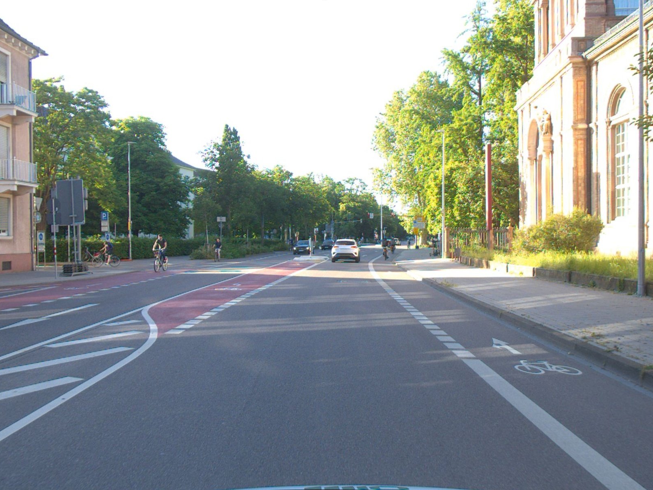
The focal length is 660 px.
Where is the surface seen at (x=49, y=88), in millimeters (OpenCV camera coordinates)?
(-19581, -10550, 46366)

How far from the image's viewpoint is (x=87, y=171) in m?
48.2

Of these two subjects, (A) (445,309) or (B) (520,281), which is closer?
(A) (445,309)

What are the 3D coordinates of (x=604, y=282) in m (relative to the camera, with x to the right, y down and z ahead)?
(7.44, 0.96, 17.67)

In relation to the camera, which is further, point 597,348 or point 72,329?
point 72,329

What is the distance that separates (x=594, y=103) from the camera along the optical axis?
1262 inches

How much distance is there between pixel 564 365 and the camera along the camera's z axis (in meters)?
8.44

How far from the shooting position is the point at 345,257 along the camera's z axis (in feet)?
141

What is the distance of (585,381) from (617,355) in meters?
1.19

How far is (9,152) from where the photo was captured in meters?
32.9

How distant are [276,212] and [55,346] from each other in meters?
69.2

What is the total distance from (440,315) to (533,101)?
30616 millimetres

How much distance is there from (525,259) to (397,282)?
535 centimetres

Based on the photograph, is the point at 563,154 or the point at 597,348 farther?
the point at 563,154

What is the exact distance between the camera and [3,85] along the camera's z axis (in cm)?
3283

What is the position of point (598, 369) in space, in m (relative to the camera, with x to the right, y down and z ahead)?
(3.38, 1.48, 8.23)

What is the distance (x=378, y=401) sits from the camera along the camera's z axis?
20.9ft

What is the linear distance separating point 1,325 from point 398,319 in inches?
293

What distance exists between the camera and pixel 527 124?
1670 inches

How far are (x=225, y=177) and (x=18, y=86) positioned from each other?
27980mm

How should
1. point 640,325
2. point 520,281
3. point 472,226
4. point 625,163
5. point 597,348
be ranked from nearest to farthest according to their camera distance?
1. point 597,348
2. point 640,325
3. point 520,281
4. point 625,163
5. point 472,226

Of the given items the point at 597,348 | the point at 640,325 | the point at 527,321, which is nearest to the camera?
the point at 597,348

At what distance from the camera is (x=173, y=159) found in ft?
230
